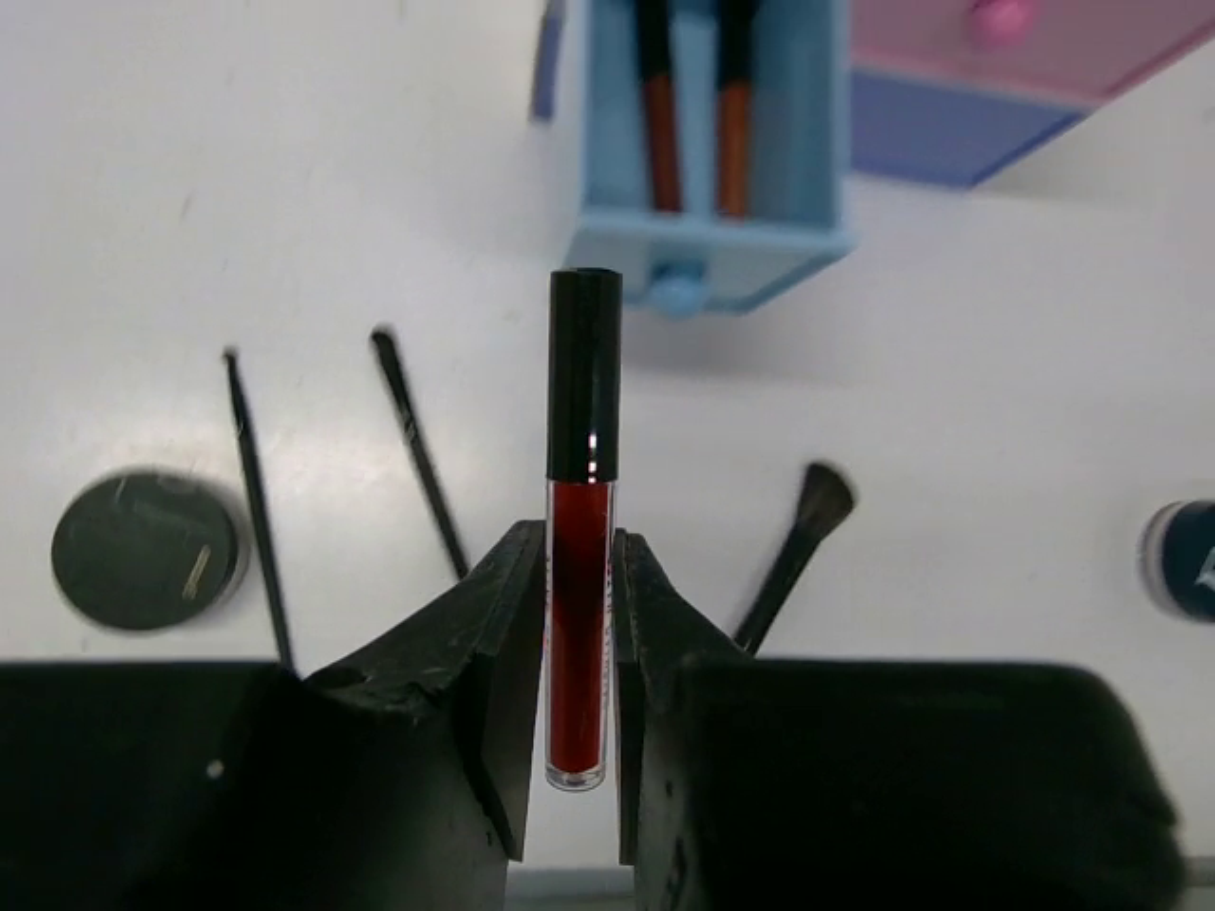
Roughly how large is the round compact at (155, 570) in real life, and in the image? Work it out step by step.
Actual size ≈ 6.0 cm
Edge pixels: (109, 477), (181, 621)
Apparent size = √((181 − 109)² + (621 − 477)²) = 161 px
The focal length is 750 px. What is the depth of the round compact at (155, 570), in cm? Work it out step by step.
Distance = focal length × actual size / apparent size = 750 × 6.0 / 161 = 28.0 cm
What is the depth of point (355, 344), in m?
0.319
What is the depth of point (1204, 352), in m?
0.398
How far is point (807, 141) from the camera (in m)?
0.219
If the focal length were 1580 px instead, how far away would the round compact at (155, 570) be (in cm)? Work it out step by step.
Distance = focal length × actual size / apparent size = 1580 × 6.0 / 161 = 58.9 cm
